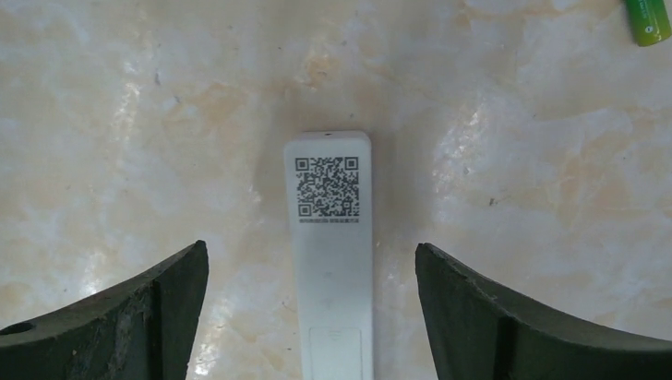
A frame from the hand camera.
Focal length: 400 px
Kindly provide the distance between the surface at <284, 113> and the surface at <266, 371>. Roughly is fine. 144 millimeters
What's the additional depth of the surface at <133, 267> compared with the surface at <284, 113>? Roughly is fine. 30 millimeters
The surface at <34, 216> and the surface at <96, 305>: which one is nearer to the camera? the surface at <96, 305>
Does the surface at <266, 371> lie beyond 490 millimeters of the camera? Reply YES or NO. NO
